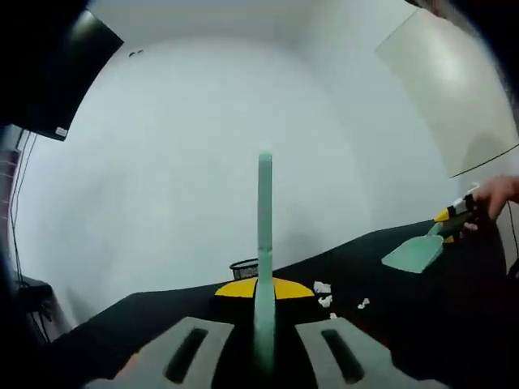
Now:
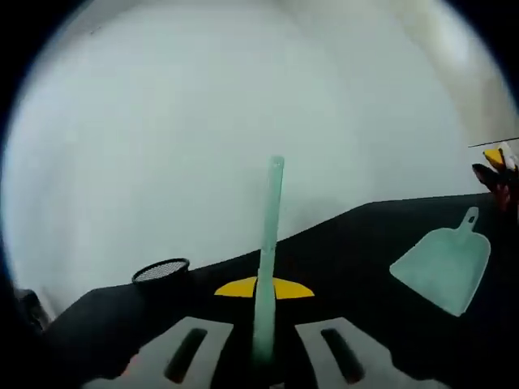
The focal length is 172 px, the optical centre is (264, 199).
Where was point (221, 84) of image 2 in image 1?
[264, 136]
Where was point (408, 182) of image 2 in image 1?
[404, 212]
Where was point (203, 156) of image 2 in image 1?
[254, 193]
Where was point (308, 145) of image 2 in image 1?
[327, 187]
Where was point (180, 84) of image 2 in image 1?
[232, 131]
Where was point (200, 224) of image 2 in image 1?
[250, 244]
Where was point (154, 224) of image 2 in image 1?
[212, 242]
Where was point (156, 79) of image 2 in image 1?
[211, 122]
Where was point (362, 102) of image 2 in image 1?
[369, 150]
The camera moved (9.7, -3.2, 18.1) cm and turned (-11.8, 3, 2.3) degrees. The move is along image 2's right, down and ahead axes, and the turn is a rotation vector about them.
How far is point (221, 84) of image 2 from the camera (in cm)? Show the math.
In image 1: (264, 136)
Lens distortion: too large to triangulate
Estimated depth ≈ 48.4 cm
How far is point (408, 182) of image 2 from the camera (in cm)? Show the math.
In image 1: (404, 212)
Lens distortion: too large to triangulate
Estimated depth ≈ 48.5 cm
